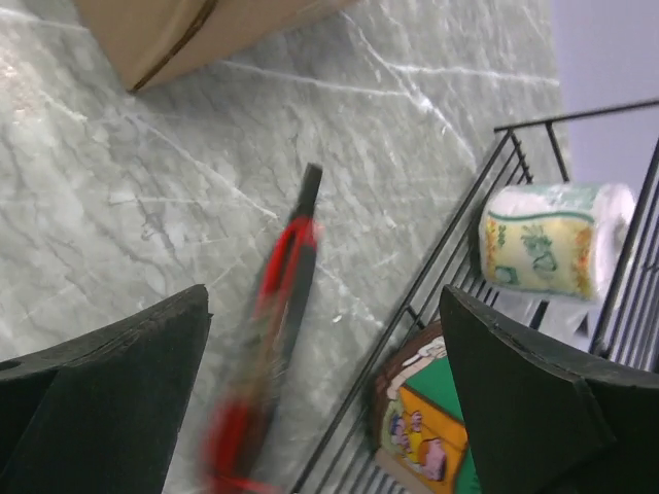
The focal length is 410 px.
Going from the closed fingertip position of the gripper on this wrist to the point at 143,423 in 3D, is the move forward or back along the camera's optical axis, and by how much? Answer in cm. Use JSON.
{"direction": "back", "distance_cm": 4.8}

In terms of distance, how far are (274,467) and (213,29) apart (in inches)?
9.34

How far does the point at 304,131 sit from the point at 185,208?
0.090 meters

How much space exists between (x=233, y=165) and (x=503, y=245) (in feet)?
0.760

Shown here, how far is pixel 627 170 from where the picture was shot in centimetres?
49.9

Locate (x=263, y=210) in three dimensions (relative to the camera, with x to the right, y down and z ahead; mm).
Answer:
(-43, -20, 236)

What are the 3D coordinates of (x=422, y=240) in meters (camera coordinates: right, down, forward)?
(0.070, -0.004, 0.331)

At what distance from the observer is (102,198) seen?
0.182 m

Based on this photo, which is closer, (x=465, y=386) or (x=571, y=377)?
(x=571, y=377)

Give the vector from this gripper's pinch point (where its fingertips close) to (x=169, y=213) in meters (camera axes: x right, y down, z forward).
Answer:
(-0.079, -0.034, 0.052)

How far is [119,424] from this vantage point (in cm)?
9.0

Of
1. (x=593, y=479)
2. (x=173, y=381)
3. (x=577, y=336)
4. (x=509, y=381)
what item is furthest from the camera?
(x=577, y=336)

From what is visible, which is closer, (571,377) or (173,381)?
(571,377)

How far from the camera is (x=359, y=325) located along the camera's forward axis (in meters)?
0.289

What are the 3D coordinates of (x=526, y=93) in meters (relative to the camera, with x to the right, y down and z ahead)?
(0.207, -0.166, 0.439)

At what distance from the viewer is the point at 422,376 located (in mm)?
258

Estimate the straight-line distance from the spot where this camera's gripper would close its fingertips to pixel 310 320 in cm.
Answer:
11.6

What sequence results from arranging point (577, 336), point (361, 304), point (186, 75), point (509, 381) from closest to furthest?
point (509, 381) < point (186, 75) < point (361, 304) < point (577, 336)

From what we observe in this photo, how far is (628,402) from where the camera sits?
0.054m

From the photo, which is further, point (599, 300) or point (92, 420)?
point (599, 300)

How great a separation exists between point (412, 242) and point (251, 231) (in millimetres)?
143

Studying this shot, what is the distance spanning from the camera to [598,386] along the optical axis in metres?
0.062

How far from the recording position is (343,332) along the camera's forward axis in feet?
0.915

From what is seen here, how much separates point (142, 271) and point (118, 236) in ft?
0.065

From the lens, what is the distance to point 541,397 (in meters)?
0.077

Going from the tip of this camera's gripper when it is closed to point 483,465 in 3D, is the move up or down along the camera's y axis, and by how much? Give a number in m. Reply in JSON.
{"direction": "down", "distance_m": 0.040}

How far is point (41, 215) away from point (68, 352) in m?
0.112
